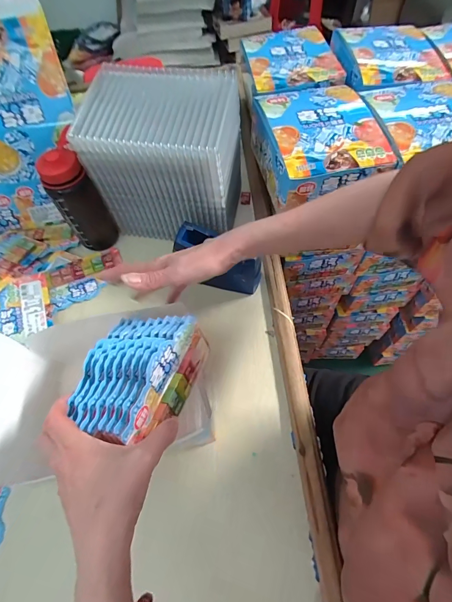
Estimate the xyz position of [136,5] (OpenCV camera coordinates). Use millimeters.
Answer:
(-438, -1443, 1587)

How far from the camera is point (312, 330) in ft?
2.864

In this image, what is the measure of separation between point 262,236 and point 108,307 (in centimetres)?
31.2

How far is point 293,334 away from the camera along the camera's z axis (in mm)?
473

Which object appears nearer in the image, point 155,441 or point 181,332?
point 155,441

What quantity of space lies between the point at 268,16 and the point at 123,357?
205.0cm

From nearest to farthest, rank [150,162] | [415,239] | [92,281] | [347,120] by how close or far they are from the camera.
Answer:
[415,239], [150,162], [347,120], [92,281]

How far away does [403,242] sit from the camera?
0.320 meters

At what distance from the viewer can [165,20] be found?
1633 millimetres

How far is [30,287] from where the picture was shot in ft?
1.691

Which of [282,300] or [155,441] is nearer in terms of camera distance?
[155,441]

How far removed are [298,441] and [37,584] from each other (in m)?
0.380

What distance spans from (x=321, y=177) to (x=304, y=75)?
244mm

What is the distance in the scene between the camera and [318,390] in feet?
1.694

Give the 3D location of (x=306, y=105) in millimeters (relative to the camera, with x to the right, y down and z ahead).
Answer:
(120, -291, 486)

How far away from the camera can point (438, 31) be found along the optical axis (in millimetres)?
590

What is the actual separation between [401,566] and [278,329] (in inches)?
11.46

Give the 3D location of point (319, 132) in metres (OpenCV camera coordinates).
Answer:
(0.131, -0.237, 0.456)

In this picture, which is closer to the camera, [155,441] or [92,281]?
[155,441]

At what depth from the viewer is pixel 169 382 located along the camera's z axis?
0.321 m

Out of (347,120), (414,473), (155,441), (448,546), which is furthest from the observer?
(347,120)

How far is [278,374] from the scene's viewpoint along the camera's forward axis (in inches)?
17.97

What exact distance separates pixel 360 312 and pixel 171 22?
1.761m
